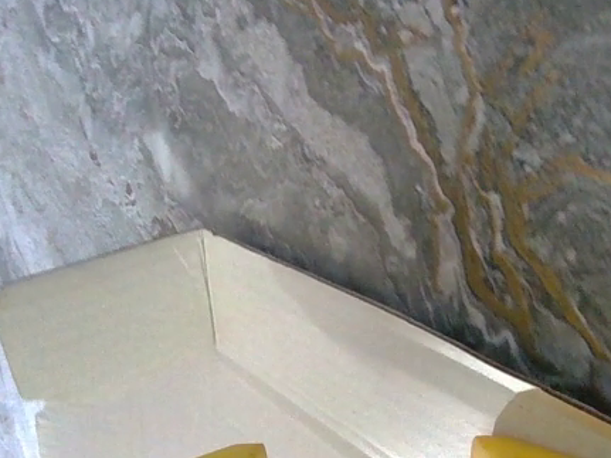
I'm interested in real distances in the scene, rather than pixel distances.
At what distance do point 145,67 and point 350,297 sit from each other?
11.0 centimetres

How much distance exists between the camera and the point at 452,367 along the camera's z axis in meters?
0.096

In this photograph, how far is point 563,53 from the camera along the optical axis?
0.076 m

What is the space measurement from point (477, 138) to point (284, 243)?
0.060 meters

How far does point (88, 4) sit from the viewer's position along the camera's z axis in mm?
212

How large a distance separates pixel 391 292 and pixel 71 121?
0.609 ft

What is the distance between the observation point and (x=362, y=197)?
0.112 m

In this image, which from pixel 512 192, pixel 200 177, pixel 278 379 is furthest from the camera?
pixel 200 177

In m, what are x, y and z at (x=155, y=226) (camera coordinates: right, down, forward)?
(-0.050, -0.001, 0.192)

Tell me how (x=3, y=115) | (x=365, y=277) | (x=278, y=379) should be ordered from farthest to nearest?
(x=3, y=115), (x=278, y=379), (x=365, y=277)

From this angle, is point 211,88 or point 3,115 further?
point 3,115

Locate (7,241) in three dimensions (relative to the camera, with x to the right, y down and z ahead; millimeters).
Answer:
(-189, 9, 373)

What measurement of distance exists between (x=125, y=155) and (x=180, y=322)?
0.249ft

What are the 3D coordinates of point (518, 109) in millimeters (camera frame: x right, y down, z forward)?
(33, -18, 83)

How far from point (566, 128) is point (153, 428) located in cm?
17.1

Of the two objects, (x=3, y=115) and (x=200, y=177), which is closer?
(x=200, y=177)

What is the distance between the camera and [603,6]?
0.071m

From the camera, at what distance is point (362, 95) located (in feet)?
0.356

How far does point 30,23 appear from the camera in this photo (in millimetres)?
269

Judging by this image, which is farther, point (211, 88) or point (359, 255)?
point (211, 88)

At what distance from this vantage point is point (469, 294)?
0.308ft

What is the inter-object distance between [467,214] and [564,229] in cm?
1.8

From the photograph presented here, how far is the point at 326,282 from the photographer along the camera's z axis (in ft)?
0.403
